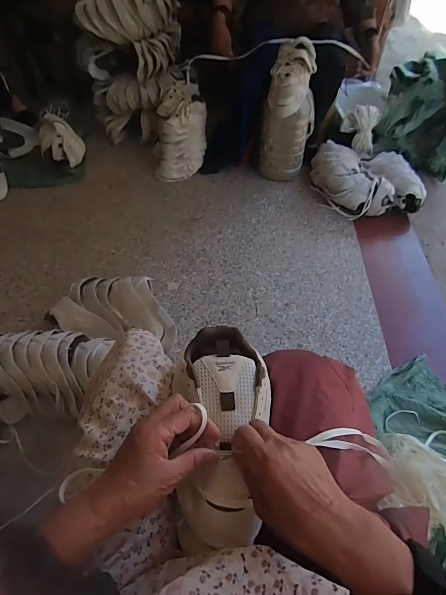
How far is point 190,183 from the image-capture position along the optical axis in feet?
4.757

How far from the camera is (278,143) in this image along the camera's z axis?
1372 mm

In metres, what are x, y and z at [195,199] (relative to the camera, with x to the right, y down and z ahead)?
(-0.110, -0.394, 1.381)

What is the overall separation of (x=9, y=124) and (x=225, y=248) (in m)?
1.157

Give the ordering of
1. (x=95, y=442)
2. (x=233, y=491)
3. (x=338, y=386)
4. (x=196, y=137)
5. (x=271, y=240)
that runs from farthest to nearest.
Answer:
1. (x=196, y=137)
2. (x=271, y=240)
3. (x=338, y=386)
4. (x=95, y=442)
5. (x=233, y=491)

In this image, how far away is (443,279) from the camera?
45.24 inches

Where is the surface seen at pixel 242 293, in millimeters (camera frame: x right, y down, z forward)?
(61, -13, 1086)

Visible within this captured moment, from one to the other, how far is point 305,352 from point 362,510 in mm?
225

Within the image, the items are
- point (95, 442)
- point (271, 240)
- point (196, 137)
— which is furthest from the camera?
point (196, 137)

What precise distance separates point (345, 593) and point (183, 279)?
37.03 inches

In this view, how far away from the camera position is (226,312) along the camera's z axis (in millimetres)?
1038

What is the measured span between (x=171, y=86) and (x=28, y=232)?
87.8 cm

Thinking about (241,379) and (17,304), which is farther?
(17,304)

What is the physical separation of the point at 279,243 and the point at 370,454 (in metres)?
0.899

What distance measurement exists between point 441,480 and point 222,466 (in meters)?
0.575

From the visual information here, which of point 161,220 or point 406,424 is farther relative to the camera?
point 161,220

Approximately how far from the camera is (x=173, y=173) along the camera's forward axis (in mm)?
1450

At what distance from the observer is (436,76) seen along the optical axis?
4.697 ft

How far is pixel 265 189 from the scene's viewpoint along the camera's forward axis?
1.439 meters

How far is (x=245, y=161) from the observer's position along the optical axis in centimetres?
147.3

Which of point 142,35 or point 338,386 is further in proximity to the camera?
point 142,35

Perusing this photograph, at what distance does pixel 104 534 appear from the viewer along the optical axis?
294 mm

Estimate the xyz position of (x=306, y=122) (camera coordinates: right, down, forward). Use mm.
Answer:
(327, -682, 1336)
